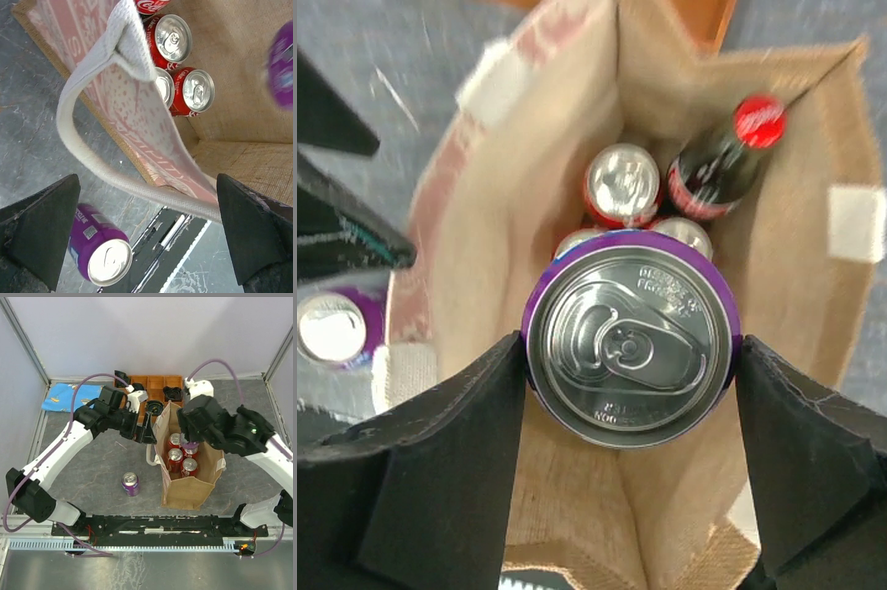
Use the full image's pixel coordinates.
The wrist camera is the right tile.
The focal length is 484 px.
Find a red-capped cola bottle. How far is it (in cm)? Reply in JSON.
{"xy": [732, 167], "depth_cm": 28.4}
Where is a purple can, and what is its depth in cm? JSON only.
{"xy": [631, 344], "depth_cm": 13.6}
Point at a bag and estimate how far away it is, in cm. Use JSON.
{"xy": [799, 264], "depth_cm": 28.8}
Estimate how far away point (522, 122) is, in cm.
24.8
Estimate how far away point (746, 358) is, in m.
0.131
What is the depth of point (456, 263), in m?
0.269
